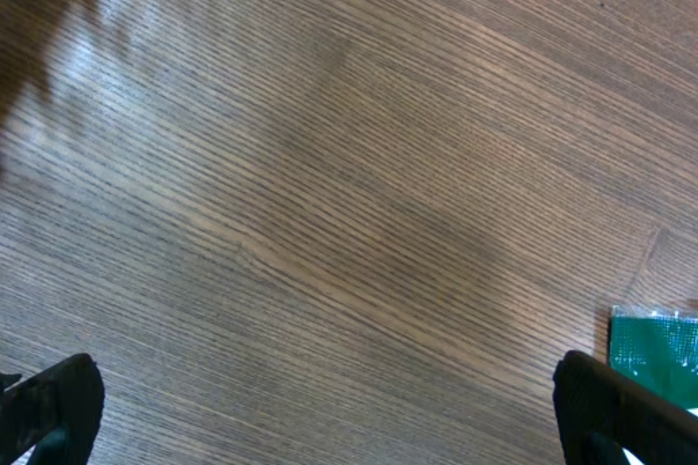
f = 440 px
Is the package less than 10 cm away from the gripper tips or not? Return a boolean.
false
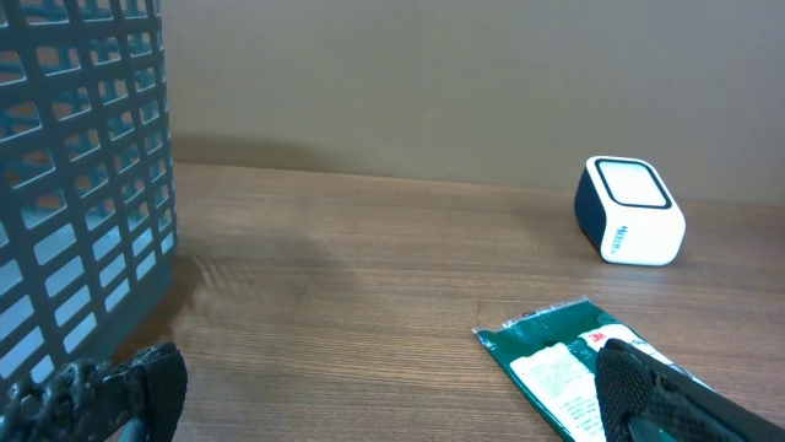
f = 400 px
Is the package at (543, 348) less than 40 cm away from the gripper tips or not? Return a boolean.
true
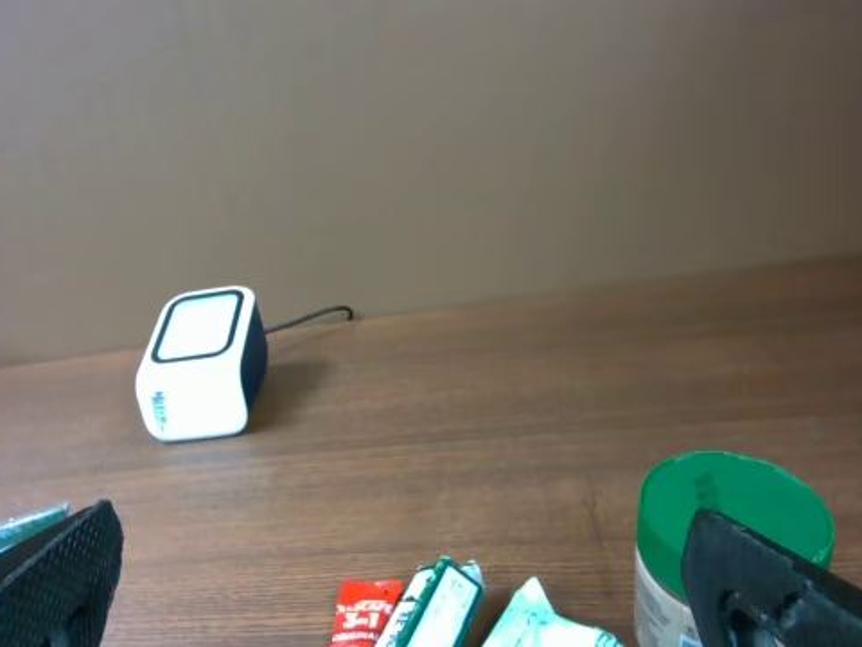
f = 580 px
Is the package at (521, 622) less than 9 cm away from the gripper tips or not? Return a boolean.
false
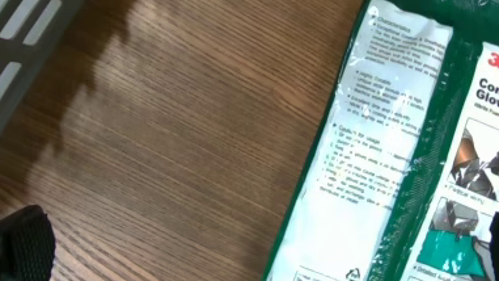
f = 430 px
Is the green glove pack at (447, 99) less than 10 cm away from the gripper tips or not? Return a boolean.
false
